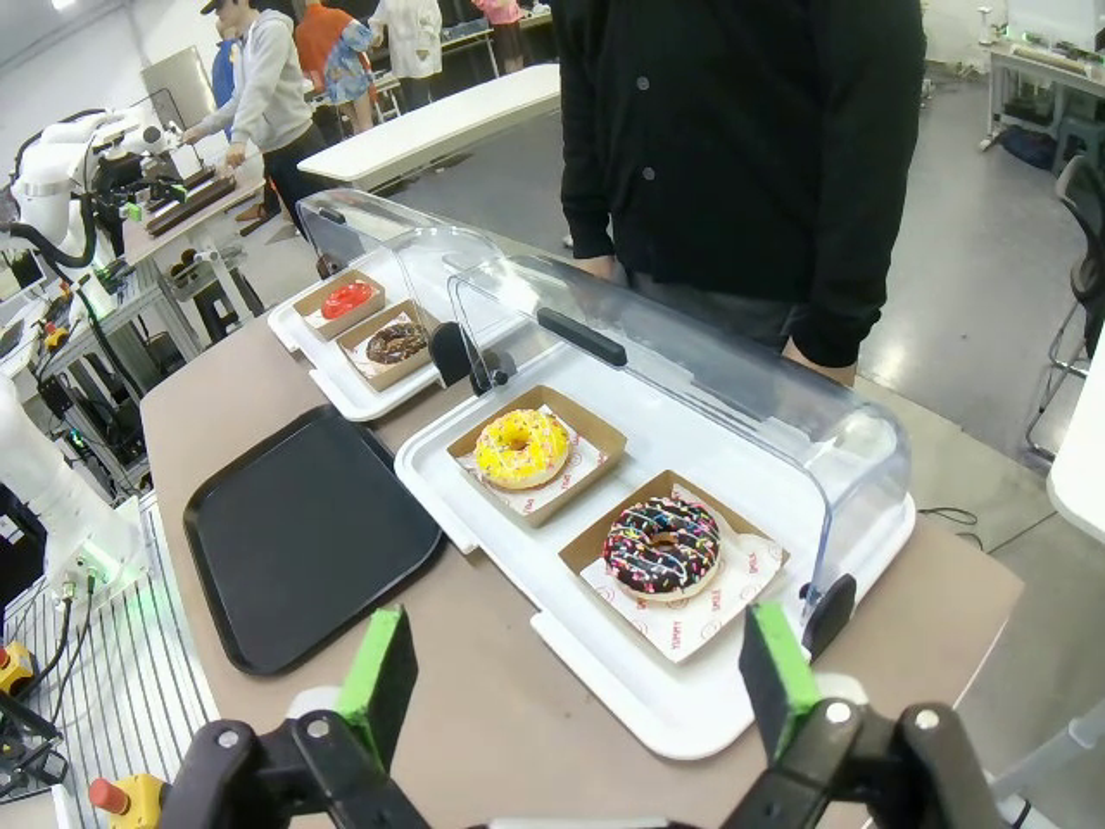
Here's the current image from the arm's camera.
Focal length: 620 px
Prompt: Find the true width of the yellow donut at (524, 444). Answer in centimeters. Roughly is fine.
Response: Roughly 9 centimetres.

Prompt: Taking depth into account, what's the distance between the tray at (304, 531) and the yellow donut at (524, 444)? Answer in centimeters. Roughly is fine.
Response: Roughly 26 centimetres.

